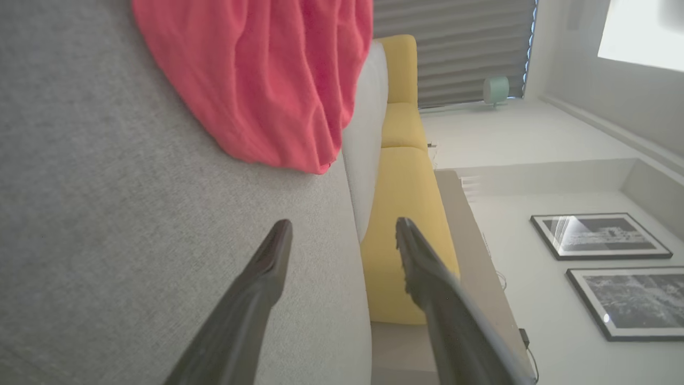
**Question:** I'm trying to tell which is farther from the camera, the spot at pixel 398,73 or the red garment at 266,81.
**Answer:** spot at pixel 398,73

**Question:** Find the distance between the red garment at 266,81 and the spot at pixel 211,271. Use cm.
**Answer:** 12.1

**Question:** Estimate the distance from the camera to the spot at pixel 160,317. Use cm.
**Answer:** 13.6

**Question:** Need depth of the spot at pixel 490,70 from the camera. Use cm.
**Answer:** 340.6

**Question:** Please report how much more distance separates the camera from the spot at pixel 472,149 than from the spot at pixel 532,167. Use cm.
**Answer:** 30.6

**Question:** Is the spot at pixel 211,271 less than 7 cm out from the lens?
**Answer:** no

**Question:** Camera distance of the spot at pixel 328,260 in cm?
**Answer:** 35.4

